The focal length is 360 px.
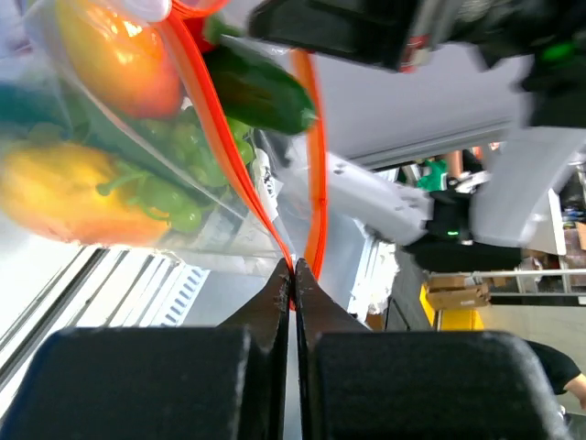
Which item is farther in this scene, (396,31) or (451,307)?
(451,307)

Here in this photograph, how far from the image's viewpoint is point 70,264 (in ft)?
1.159

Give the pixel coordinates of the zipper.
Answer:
(318, 192)

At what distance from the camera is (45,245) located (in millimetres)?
337

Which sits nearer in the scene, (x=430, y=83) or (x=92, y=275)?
(x=92, y=275)

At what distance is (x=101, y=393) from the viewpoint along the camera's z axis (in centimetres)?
3.0

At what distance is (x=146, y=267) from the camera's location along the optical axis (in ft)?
1.377

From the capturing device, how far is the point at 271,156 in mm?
399

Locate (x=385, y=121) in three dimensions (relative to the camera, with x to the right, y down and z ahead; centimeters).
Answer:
(17.7, -18.6, 69.6)

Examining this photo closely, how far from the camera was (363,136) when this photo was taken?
2.440ft

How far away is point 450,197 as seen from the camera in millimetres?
437

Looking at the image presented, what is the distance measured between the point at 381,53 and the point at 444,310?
170.48 inches

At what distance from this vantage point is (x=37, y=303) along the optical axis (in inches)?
12.86

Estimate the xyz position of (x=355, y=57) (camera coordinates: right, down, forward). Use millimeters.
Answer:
(34, -88, 197)

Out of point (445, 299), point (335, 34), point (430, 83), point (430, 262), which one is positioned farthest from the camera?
point (445, 299)

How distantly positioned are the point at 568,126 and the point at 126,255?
43.4 centimetres

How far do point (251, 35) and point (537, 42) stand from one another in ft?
0.594

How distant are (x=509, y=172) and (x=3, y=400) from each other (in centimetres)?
40.7
